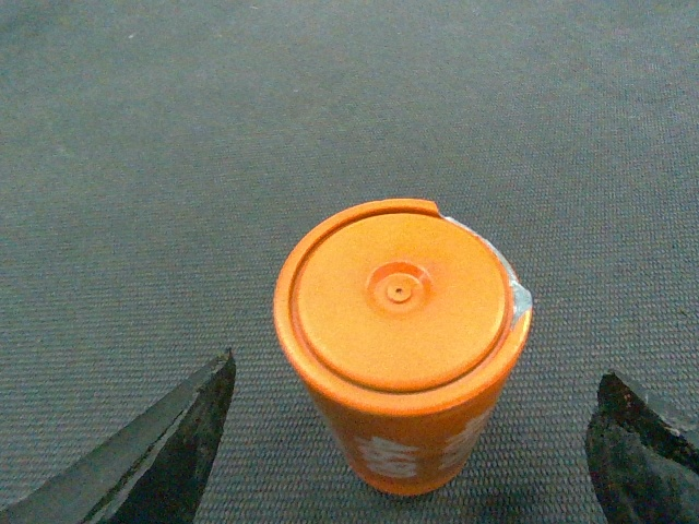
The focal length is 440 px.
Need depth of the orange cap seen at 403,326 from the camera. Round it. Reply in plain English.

The orange cap seen at 403,326 has a depth from the camera of 7 cm.

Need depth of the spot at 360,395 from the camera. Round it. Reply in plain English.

The spot at 360,395 has a depth from the camera of 7 cm.

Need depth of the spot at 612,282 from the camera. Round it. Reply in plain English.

The spot at 612,282 has a depth from the camera of 17 cm.

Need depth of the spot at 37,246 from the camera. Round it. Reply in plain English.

The spot at 37,246 has a depth from the camera of 21 cm.

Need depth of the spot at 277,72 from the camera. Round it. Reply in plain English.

The spot at 277,72 has a depth from the camera of 29 cm.

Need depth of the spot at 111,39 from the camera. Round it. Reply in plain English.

The spot at 111,39 has a depth from the camera of 36 cm.

